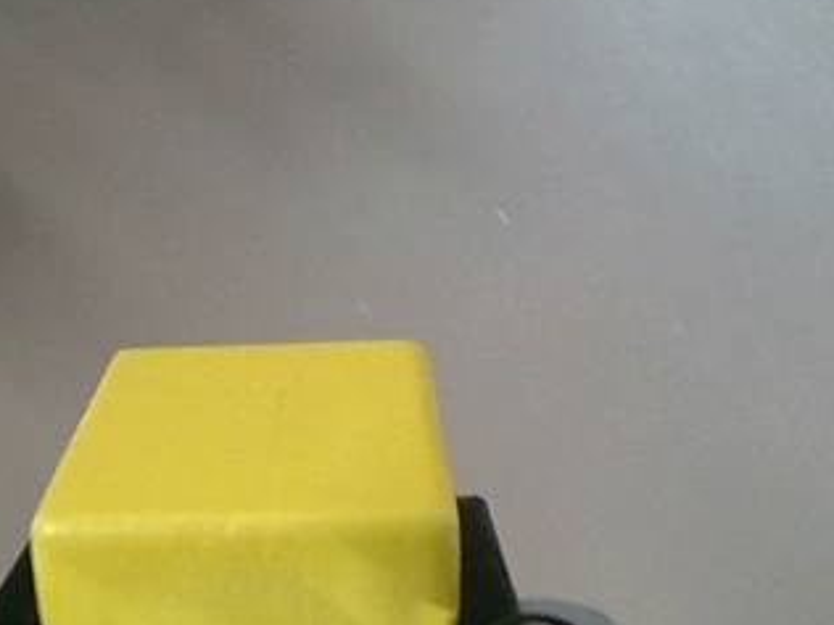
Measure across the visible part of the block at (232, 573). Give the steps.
Real span ≈ 5.1 cm
Edge pixels: (35, 573), (457, 573)
Apparent span = 457 − 35 = 422 px
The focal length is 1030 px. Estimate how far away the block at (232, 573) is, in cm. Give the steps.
Distance from the camera = focal length × real span ÷ apparent span = 1030 × 5.1 ÷ 422 = 12.4 cm
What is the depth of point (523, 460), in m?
0.462
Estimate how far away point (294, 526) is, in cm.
12.1
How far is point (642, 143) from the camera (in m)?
0.417
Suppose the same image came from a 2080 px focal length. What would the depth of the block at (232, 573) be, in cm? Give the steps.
Distance from the camera = focal length × real span ÷ apparent span = 2080 × 5.1 ÷ 422 = 25.1 cm
